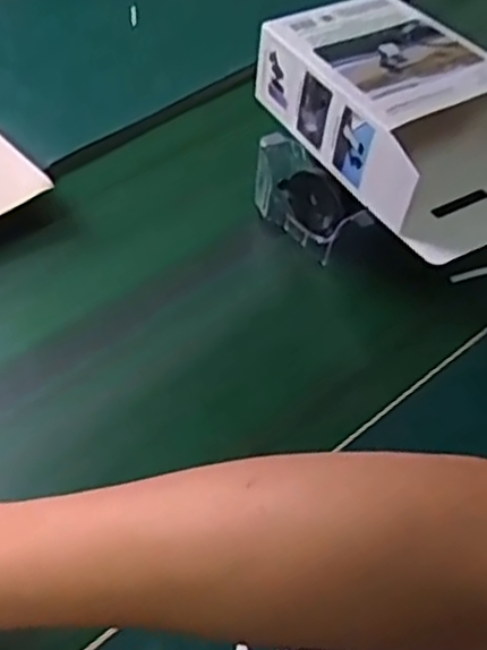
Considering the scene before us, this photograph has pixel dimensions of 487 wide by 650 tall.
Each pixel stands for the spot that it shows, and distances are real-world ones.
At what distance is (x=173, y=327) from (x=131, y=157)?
16.6 centimetres

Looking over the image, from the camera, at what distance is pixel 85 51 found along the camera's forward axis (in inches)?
36.90

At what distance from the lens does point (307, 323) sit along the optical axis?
718mm

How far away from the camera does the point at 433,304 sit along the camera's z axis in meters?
0.678

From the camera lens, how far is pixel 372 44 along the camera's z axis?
676 millimetres

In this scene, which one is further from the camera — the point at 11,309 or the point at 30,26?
the point at 30,26

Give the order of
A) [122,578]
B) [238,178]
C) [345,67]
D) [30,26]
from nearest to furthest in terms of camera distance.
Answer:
[122,578]
[345,67]
[238,178]
[30,26]

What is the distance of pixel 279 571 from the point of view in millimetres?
263

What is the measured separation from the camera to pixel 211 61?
923 millimetres

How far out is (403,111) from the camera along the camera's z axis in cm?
61.5

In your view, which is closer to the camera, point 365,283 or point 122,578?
point 122,578

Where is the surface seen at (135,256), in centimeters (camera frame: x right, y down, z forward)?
(-10.6, -6.6, 76.8)

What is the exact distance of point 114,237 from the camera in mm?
770

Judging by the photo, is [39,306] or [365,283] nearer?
[365,283]

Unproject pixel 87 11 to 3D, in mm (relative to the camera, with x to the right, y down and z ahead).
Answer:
(-189, -376, 971)

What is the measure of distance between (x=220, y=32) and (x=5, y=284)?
0.409 meters

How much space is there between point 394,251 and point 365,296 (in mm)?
44

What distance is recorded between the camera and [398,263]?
67.3 centimetres

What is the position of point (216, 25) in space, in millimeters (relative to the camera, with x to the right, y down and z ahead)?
(-34, -357, 975)

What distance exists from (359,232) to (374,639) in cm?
44.8

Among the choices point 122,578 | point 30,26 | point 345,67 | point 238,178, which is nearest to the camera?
point 122,578

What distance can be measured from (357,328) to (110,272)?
0.250 m

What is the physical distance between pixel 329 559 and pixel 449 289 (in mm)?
465
